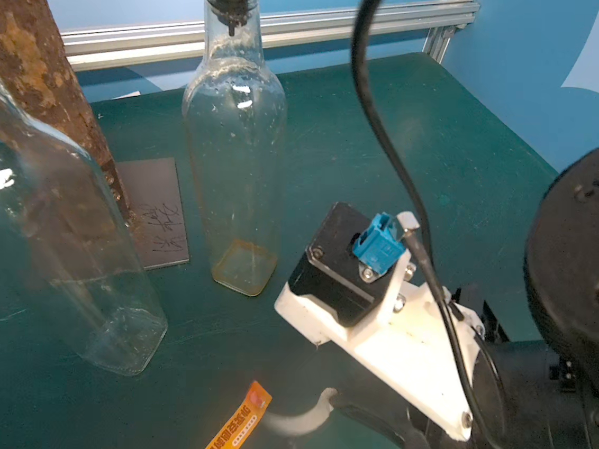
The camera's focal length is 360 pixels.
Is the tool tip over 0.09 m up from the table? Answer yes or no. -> Yes.
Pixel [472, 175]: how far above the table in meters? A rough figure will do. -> It's 0.00 m up.
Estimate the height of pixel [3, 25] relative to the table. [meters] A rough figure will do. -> Its height is 0.19 m.
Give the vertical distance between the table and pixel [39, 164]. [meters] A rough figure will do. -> It's 0.19 m up.
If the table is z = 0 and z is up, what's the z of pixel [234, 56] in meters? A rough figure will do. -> It's 0.21 m up.
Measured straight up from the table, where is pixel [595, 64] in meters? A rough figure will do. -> It's 0.12 m up.
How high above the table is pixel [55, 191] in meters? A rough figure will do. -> It's 0.18 m up.
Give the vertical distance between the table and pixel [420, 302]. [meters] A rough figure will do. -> Its height is 0.21 m.
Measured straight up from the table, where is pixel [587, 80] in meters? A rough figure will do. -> It's 0.10 m up.
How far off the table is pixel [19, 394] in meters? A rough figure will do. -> Its height is 0.00 m.
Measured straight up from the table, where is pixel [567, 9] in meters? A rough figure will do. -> It's 0.15 m up.
